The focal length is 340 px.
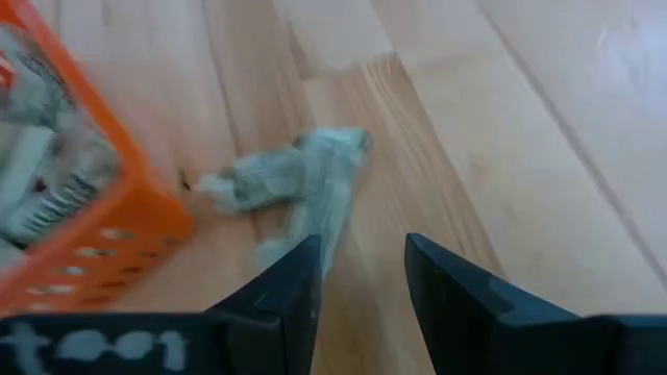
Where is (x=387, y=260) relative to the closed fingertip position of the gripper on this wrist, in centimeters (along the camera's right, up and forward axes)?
(0.8, -0.5, 0.8)

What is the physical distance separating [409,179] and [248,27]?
109mm

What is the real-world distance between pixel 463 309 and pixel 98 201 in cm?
8.0

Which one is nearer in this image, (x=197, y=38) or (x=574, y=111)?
(x=574, y=111)

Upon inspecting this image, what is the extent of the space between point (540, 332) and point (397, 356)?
0.07 m

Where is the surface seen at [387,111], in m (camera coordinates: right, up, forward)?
(0.021, 0.032, 0.138)

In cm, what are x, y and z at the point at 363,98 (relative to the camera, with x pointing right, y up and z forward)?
(1.1, 3.9, 14.2)

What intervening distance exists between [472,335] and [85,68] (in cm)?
20.4

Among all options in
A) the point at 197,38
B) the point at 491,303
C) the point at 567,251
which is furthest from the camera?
the point at 197,38

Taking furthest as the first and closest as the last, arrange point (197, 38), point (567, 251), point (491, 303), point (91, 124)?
point (197, 38)
point (91, 124)
point (567, 251)
point (491, 303)

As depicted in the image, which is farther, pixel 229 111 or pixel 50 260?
pixel 229 111

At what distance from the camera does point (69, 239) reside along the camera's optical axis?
0.232 feet

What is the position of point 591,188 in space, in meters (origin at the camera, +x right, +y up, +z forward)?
(0.090, 0.001, 0.118)

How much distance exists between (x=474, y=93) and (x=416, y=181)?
46 millimetres

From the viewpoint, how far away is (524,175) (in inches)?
4.82

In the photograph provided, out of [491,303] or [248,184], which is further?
[248,184]

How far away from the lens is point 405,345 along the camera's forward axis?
0.11 m

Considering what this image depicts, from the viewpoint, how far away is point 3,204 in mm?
117

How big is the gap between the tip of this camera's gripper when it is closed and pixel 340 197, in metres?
0.02

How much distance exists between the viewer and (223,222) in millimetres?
130

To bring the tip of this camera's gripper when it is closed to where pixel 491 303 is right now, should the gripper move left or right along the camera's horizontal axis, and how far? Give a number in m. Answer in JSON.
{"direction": "right", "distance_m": 0.019}

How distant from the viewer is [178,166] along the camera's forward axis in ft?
0.46

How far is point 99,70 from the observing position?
0.17m

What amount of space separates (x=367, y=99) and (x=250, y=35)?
0.224 feet

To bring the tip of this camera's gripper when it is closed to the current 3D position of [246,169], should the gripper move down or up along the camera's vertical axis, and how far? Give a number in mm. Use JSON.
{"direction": "up", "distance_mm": 27}

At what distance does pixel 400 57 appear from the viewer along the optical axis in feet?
0.48

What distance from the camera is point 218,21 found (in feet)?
0.55
